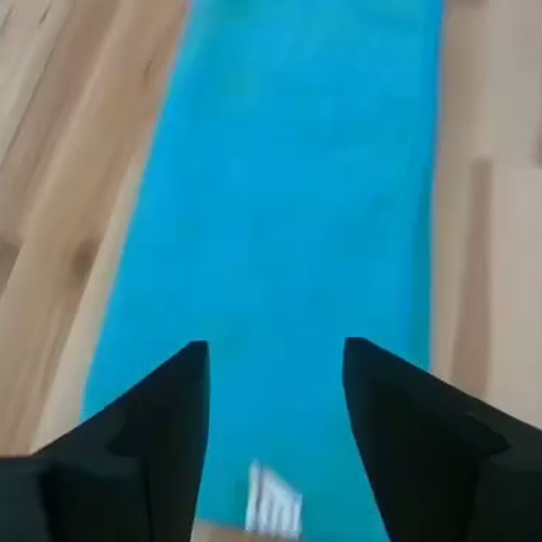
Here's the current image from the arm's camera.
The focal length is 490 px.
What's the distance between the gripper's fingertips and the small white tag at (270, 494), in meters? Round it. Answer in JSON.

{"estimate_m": 0.12}

